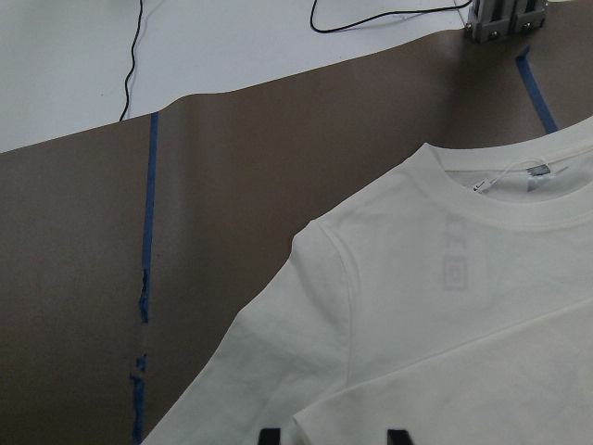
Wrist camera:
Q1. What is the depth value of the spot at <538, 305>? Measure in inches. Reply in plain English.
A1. Depth: 12.8 inches.

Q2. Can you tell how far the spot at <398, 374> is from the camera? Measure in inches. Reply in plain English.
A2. It's 12.8 inches away.

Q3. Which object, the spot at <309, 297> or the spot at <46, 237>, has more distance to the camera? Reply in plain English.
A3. Probably the spot at <46, 237>.

